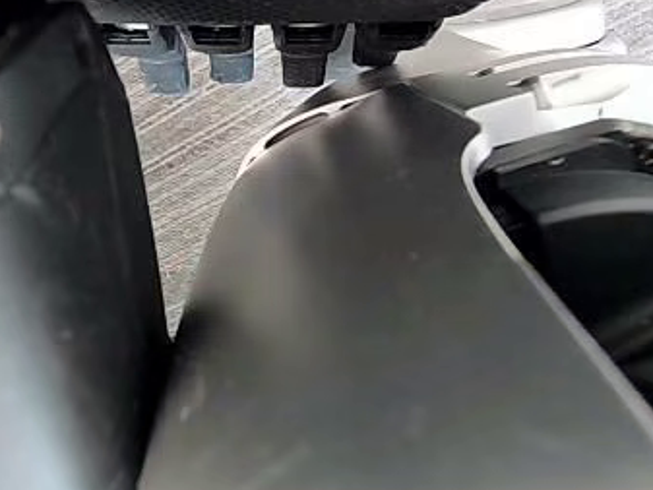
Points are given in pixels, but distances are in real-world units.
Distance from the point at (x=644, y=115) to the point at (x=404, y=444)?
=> About 15.0 centimetres.
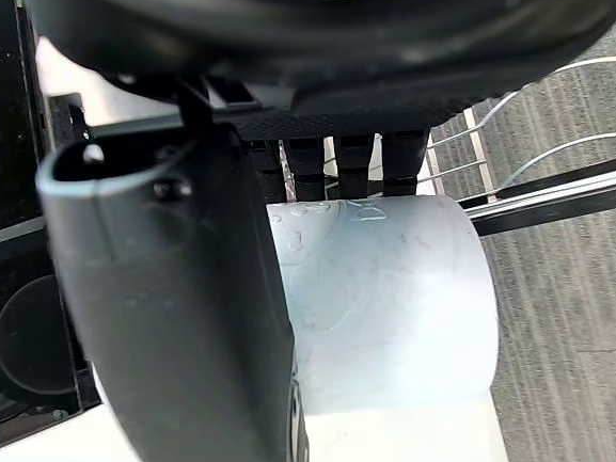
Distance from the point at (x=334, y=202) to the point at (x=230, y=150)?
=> About 5.2 centimetres.
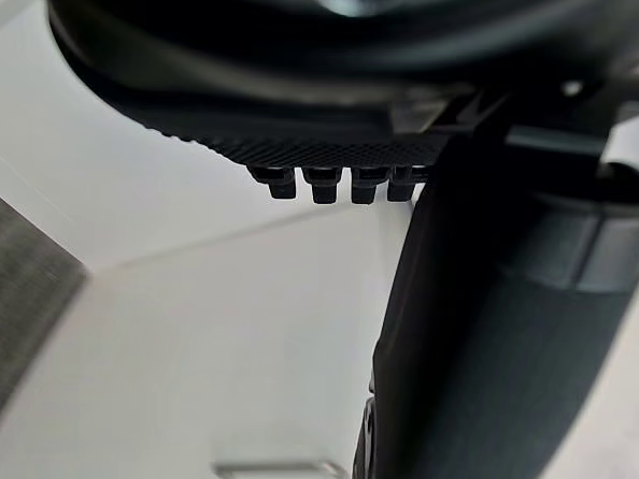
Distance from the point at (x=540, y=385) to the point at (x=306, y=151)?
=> About 6.2 centimetres.
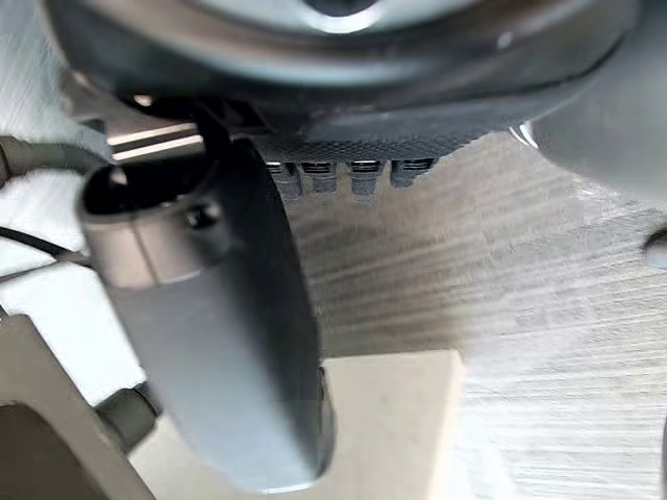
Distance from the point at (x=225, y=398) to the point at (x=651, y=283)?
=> About 78.8 centimetres.
